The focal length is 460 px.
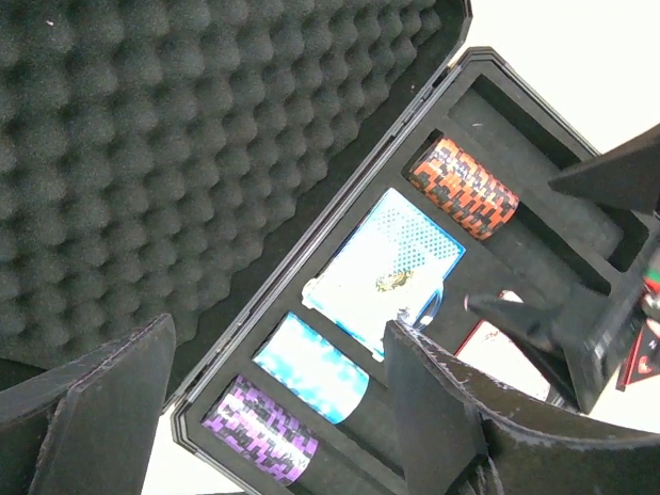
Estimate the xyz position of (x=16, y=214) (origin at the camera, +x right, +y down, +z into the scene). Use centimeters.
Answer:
(-13.0, -1.3, 18.1)

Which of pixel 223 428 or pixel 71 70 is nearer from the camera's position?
pixel 71 70

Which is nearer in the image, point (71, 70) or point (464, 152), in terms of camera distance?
point (71, 70)

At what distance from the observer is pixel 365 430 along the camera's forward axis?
0.33 metres

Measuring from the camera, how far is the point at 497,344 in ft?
1.03

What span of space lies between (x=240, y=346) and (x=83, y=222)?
0.415ft

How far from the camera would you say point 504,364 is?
0.31 metres

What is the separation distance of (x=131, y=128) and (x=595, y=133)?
37.0 cm

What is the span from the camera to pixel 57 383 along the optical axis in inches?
3.34

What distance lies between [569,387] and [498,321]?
4.3cm

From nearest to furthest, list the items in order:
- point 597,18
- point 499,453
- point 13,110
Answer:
1. point 499,453
2. point 13,110
3. point 597,18

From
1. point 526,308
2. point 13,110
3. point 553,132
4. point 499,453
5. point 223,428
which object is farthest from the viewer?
point 553,132

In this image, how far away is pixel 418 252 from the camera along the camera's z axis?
0.30 m

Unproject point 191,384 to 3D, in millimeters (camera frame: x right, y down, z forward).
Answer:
(-89, 88, 288)

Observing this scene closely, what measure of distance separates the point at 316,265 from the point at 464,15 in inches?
7.40

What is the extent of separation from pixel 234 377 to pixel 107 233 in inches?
4.92

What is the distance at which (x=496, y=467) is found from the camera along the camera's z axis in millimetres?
66

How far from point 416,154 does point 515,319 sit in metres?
0.14

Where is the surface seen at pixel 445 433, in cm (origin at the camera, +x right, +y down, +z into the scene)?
(2.1, 3.5, 8.7)

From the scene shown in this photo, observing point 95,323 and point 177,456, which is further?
point 177,456

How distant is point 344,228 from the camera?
0.990ft

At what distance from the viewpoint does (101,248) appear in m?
0.22

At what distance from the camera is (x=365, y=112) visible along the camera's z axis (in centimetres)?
30.6
